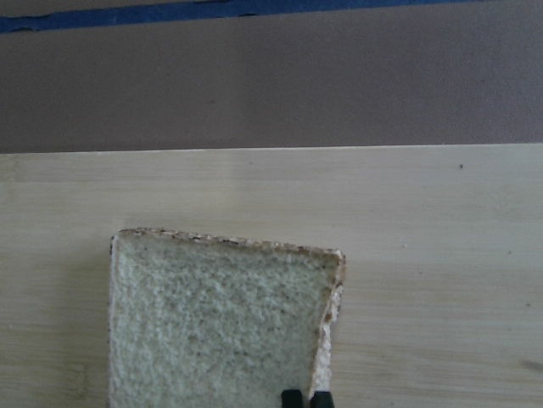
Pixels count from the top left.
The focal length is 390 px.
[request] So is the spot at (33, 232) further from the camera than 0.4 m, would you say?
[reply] nope
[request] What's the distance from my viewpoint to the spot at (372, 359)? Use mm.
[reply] roughly 184 mm
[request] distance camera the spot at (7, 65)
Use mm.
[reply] roughly 229 mm
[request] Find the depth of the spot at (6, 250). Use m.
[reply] roughly 0.209 m
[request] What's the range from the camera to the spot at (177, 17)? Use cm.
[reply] roughly 21.6 cm
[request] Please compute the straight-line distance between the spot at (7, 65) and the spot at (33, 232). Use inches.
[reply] roughly 4.0 in
